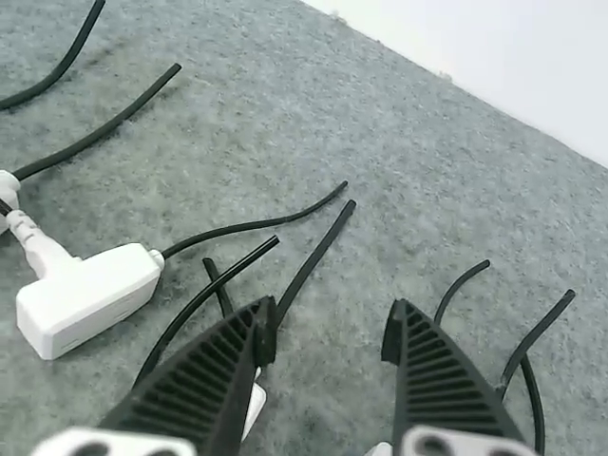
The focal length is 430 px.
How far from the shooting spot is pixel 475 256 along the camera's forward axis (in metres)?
0.285

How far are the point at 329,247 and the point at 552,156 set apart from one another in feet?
0.895

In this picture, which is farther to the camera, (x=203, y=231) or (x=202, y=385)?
(x=203, y=231)

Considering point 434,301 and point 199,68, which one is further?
point 199,68

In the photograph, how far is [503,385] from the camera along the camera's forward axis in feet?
0.749

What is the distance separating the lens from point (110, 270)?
0.558 feet

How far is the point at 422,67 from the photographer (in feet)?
1.391

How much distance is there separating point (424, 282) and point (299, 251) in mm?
78

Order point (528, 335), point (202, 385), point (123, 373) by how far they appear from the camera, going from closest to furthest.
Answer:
point (202, 385)
point (123, 373)
point (528, 335)

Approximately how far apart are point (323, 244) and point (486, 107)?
26.8 centimetres

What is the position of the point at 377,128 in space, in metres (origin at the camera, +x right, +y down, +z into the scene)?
(0.051, -0.079, 0.339)

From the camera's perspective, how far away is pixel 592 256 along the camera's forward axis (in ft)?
1.073

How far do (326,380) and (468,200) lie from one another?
18.6cm

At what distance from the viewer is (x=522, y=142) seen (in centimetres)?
39.9

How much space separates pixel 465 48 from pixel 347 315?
302 millimetres

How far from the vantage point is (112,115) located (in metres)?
0.258

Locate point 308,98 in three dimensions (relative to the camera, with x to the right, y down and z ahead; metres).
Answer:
(-0.004, -0.101, 0.334)

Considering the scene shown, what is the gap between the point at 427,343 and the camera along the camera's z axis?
0.104 meters

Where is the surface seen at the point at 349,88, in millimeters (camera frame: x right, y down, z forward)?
(30, -117, 360)

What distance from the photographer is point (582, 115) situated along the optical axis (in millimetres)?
400

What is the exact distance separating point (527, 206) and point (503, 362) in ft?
0.489

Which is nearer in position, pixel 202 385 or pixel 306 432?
pixel 202 385

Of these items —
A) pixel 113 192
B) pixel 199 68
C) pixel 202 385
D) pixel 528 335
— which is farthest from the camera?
pixel 199 68
